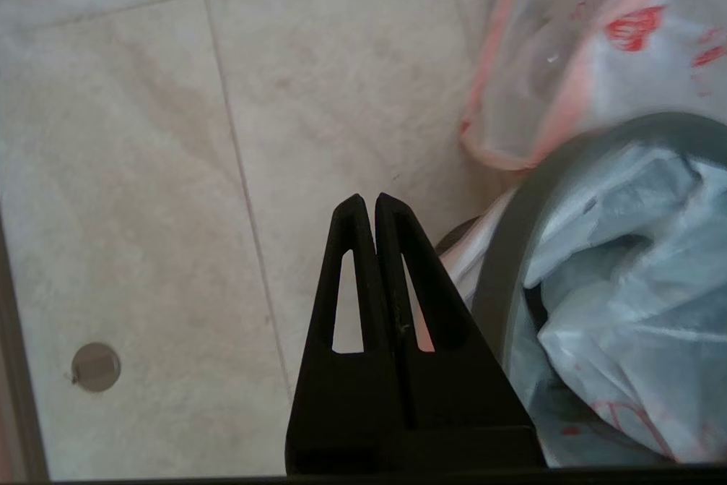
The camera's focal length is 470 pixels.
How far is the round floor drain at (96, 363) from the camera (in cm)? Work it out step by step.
Physical size ~ 6.1 cm
Edges: (96, 342), (96, 392)
Apparent size = 392 - 342 = 50 px
Depth = focal length * physical size / apparent size = 470 * 6.1 / 50 = 57.3 cm
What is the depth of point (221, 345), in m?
0.576
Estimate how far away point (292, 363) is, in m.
0.575
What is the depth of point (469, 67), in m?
0.571
